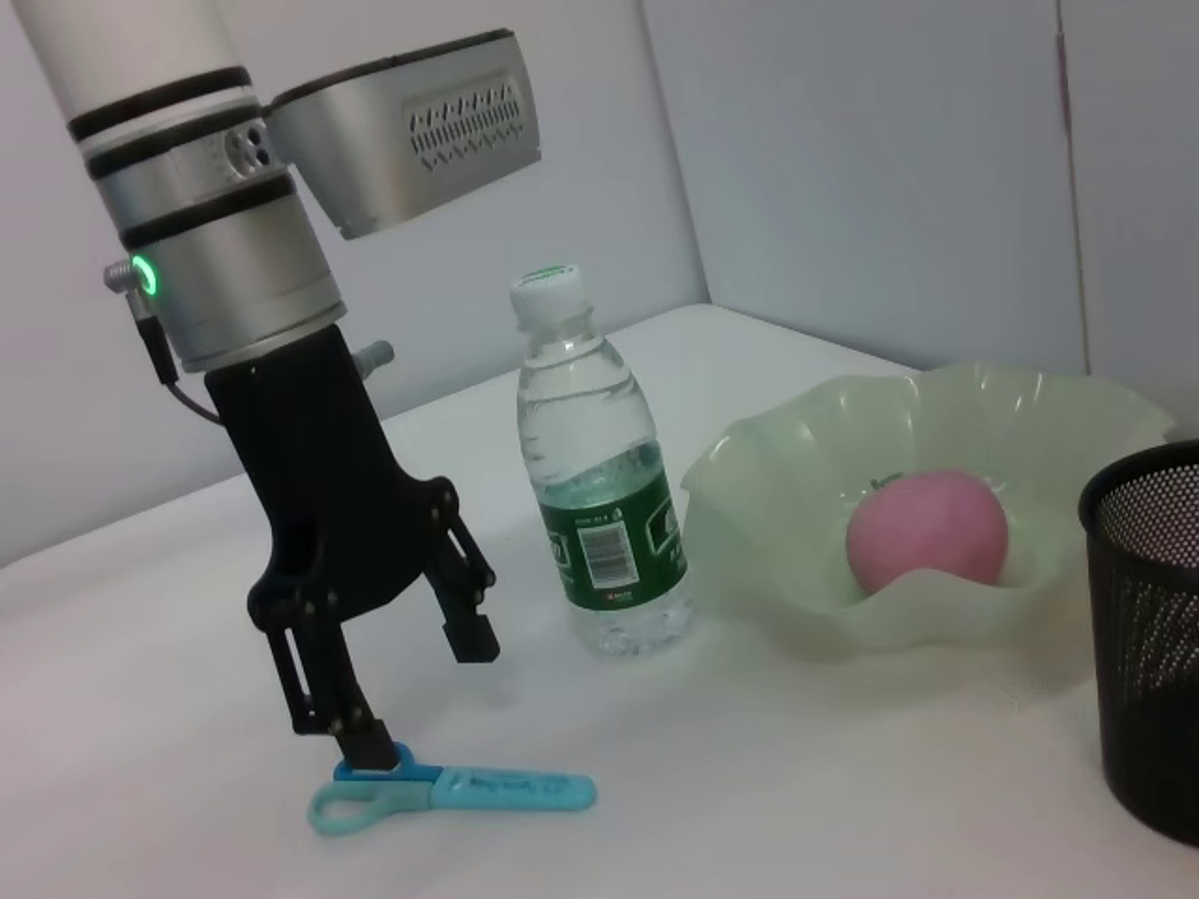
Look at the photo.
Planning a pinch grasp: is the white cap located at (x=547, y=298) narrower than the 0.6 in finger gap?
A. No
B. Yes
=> A. No
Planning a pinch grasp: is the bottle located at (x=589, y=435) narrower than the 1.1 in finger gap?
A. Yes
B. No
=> B. No
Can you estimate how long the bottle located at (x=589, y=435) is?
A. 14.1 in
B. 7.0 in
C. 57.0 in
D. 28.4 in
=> B. 7.0 in
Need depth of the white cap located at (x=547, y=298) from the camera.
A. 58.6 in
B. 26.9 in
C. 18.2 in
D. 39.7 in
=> C. 18.2 in
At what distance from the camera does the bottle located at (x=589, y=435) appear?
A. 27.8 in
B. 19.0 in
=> B. 19.0 in
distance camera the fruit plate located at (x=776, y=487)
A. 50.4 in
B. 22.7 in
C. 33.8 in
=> B. 22.7 in
